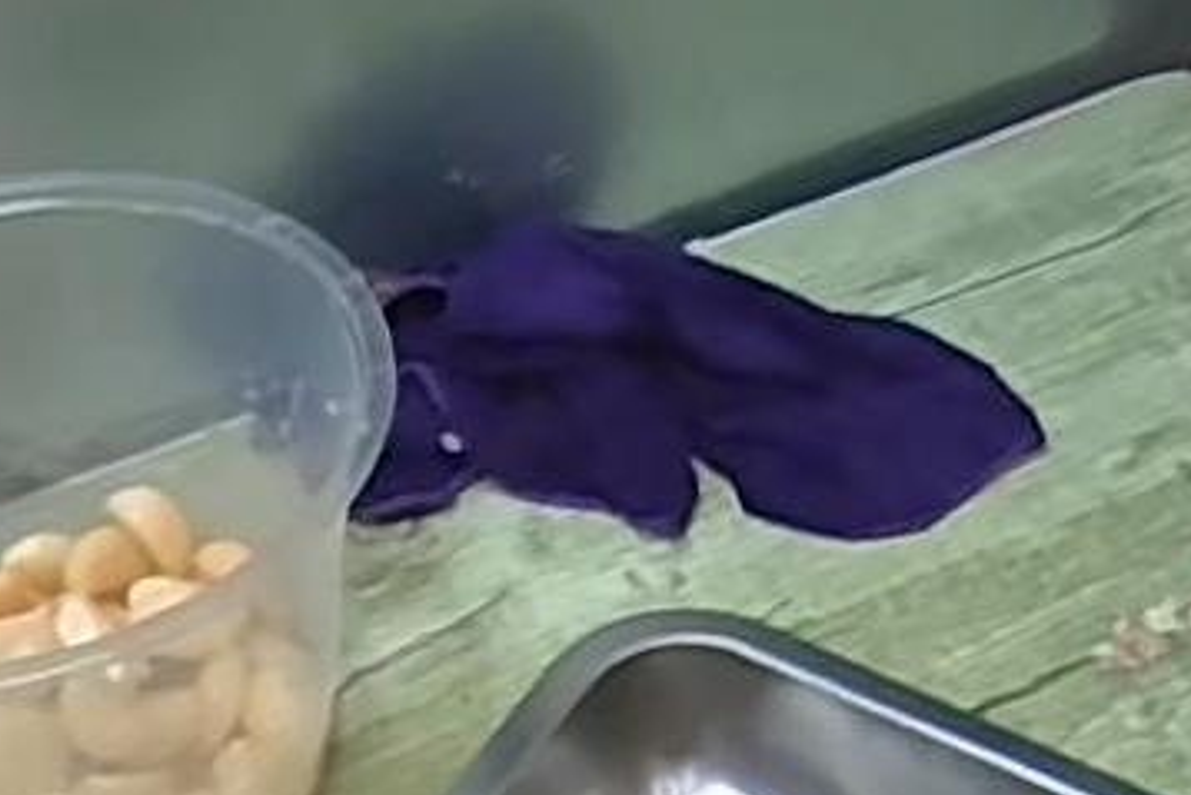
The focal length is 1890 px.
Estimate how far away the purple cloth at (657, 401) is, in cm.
58.2
